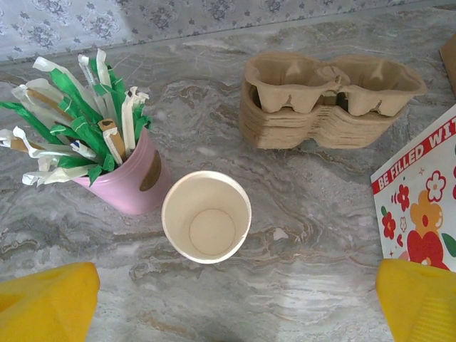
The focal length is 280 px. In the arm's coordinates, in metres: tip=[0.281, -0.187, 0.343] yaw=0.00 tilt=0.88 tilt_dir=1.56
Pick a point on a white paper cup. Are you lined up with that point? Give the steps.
White paper cup: pixel (206, 210)
Spot straight below the gripper: (233, 293)
Offset right in the image ≈ -0.036 m
Offset up in the image ≈ 0.102 m
Image right, in the arm's axes = (cos(yaw), sin(yaw)) = (cos(0.00), sin(0.00)) = (1.000, 0.000)
Image up, in the arm's axes = (-sin(yaw), cos(yaw)) = (0.000, 1.000)
Move = offset right · image right + offset up · image up = -0.036 · (1.000, 0.000) + 0.102 · (0.000, 1.000) = (-0.036, 0.102) m
Target = tip + move = (0.281, -0.187) + (-0.036, 0.102) = (0.245, -0.085) m
Length of the move = √((-0.036)² + 0.102²) = 0.108 m
Lined up (within 0.02 m)? 0.108 ≥ 0.02, so no
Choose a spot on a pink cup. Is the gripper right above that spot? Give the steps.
Pink cup: pixel (137, 187)
Spot straight below the gripper: (233, 293)
Offset right in the image ≈ -0.121 m
Offset up in the image ≈ 0.120 m
Image right, in the arm's axes = (cos(yaw), sin(yaw)) = (cos(0.00), sin(0.00)) = (1.000, 0.000)
Image up, in the arm's axes = (-sin(yaw), cos(yaw)) = (0.000, 1.000)
Move = offset right · image right + offset up · image up = -0.121 · (1.000, 0.000) + 0.120 · (0.000, 1.000) = (-0.121, 0.120) m
Target = tip + move = (0.281, -0.187) + (-0.121, 0.120) = (0.160, -0.067) m
Length of the move = √((-0.121)² + 0.120²) = 0.170 m
Lined up (within 0.02 m)? 0.170 ≥ 0.02, so no
